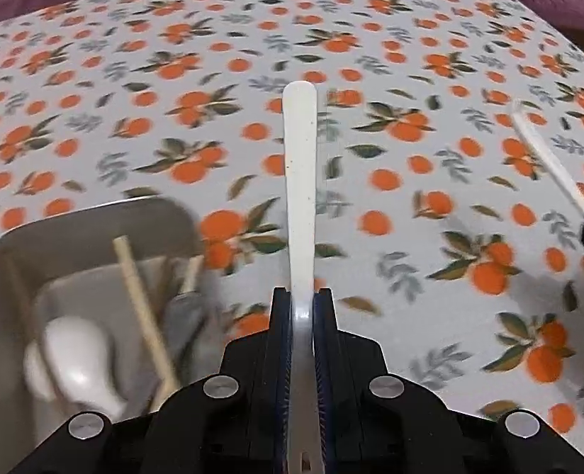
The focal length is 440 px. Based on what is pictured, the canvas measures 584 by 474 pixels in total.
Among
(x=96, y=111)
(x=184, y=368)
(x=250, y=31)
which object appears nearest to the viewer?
(x=184, y=368)

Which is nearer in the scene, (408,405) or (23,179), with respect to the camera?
(408,405)

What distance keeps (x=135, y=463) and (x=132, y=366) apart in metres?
0.159

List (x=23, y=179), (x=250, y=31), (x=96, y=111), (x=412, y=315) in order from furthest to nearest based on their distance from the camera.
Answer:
(x=250, y=31)
(x=96, y=111)
(x=23, y=179)
(x=412, y=315)

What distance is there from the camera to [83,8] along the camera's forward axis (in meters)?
0.474

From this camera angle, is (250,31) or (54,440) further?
(250,31)

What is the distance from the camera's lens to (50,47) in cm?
41.4

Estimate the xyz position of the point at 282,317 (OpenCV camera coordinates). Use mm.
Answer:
(-3, 21, 112)

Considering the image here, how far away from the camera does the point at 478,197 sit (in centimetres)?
30.1

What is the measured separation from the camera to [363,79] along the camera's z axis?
1.244 feet

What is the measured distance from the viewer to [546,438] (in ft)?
0.207

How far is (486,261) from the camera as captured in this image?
26.8 centimetres

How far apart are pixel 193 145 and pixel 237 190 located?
0.058 metres

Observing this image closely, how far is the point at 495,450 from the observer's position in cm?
6.8

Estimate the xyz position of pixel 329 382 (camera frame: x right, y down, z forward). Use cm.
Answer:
(0.8, 3.0, 8.7)

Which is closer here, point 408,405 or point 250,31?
point 408,405

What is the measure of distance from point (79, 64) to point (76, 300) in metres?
0.280

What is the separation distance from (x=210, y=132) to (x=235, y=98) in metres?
0.048

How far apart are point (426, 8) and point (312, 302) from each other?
504 millimetres

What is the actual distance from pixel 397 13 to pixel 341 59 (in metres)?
0.147

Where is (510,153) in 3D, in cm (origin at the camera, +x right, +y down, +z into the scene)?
(18.4, -6.7, 32.9)

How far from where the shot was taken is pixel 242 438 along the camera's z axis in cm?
7.6

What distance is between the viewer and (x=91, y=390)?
0.633 feet
